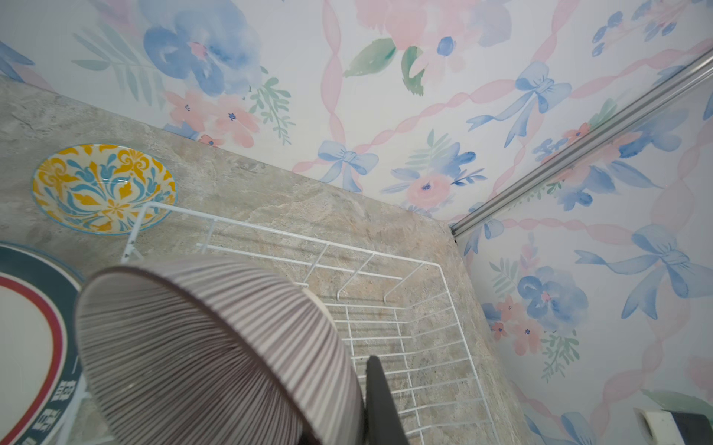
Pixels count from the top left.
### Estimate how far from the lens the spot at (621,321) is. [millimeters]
527 millimetres

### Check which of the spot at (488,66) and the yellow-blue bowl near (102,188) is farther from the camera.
the spot at (488,66)

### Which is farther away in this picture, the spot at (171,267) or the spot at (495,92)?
the spot at (495,92)

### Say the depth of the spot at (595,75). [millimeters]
490 millimetres

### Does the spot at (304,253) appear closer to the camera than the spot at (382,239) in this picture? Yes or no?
yes

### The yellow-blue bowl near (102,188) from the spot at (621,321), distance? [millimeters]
949 millimetres

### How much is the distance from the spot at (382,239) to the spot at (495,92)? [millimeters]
364 millimetres

